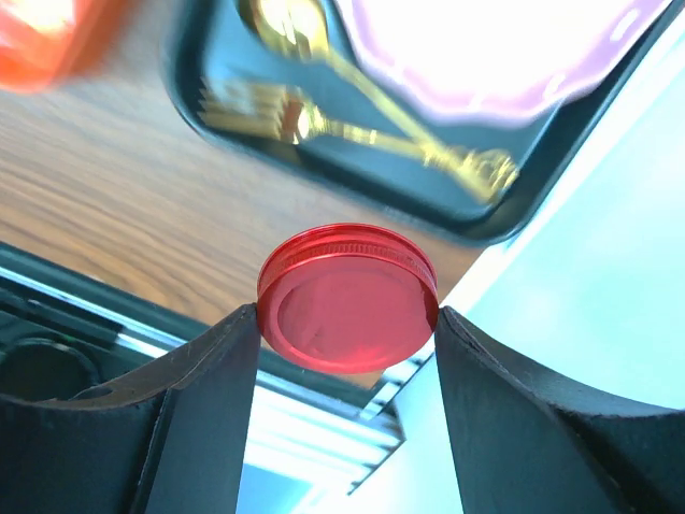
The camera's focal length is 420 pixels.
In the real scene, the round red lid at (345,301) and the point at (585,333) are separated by 20.3 centimetres, point to point.
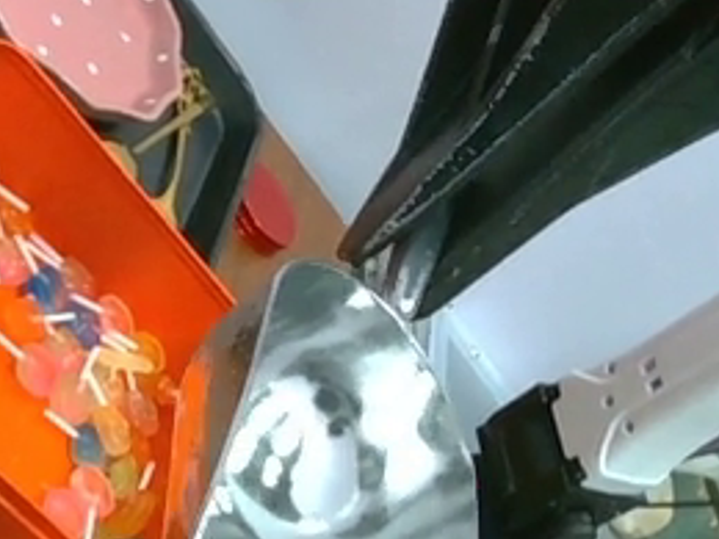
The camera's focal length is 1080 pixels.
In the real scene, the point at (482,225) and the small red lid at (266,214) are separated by 48.2 centimetres, point to point.
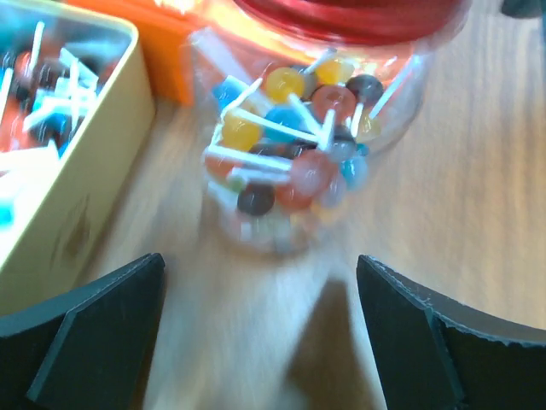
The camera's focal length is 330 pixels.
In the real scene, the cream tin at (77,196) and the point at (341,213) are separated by 12.5 centimetres, point to point.
